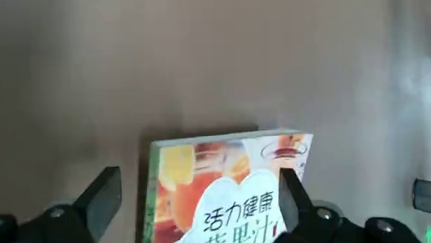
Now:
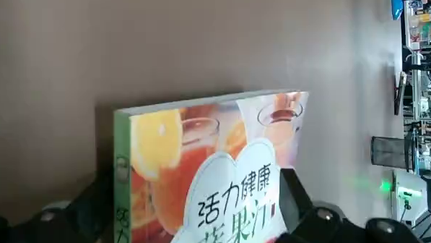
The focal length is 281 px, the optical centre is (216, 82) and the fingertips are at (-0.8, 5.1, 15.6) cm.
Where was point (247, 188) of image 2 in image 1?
[249, 208]
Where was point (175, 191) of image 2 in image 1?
[188, 201]
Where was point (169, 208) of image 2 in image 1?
[182, 213]
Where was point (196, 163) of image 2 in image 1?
[205, 183]
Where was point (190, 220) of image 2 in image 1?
[198, 225]
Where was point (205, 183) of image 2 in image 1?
[211, 199]
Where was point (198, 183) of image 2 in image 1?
[206, 198]
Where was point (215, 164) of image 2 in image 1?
[221, 186]
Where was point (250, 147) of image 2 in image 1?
[253, 176]
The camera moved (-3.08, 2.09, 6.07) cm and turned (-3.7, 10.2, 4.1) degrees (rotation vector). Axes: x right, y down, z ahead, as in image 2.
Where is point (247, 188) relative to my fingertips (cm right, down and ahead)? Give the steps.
Match in image 1: (249, 208)
Lens distortion: small
With the camera's turn undone = (249, 208) rotated by (3.7, -10.2, -4.1) degrees = (207, 185)
Shift in x = 207 - 247 = -40 px
Pixels from centre = 207 - 216 = -9 px
Depth = (focal length * move right - pixels from centre * move ahead) / shift = (281 * (-3.08) - (-9) * 6.07) / (-40) = (-865.48 - (-54.63)) / (-40) = -810.85 / (-40) = 20.3 cm
Right of the camera = (x - centre x) * depth / focal length = (247 - 216) * 20.3 / 281 = 2.2 cm
Down from the camera = (y - centre y) * depth / focal length = (188 - 82) * 20.3 / 281 = 7.7 cm
Offset = (right, down, depth) - fingertips = (2.2, 7.7, 20.3) - (-0.8, 5.1, 15.6) = (3.0, 2.6, 4.7) cm
Between the fingers? no
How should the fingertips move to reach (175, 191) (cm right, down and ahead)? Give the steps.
Match in image 1: (188, 201)
Lens distortion: small
With the camera's turn undone = (188, 201) rotated by (3.7, -10.2, -4.1) degrees = (146, 187)
Shift in x = 146 - 175 = -29 px
Pixels from centre = 146 - 216 = -70 px
Depth = (focal length * move right - pixels from centre * move ahead) / shift = (281 * (-3.08) - (-70) * 6.07) / (-29) = (-865.48 - (-424.9)) / (-29) = -440.58 / (-29) = 15.2 cm
Right of the camera = (x - centre x) * depth / focal length = (175 - 216) * 15.2 / 281 = -2.2 cm
Down from the camera = (y - centre y) * depth / focal length = (191 - 82) * 15.2 / 281 = 5.9 cm
Offset = (right, down, depth) - fingertips = (-2.2, 5.9, 15.2) - (-0.8, 5.1, 15.6) = (-1.4, 0.8, -0.4) cm
Between the fingers? yes
